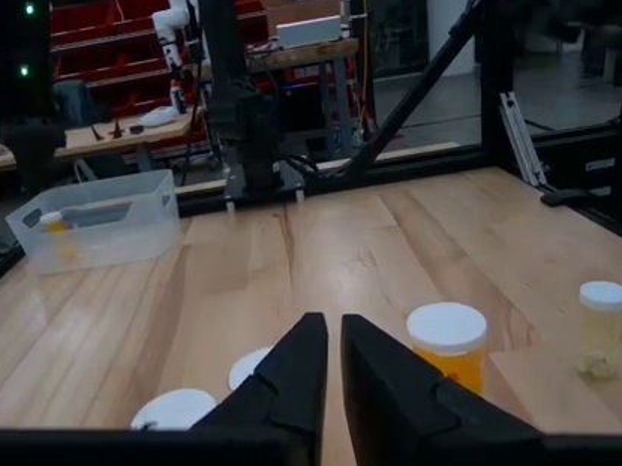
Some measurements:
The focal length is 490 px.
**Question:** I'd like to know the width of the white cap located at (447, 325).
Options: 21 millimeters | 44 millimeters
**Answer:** 44 millimeters

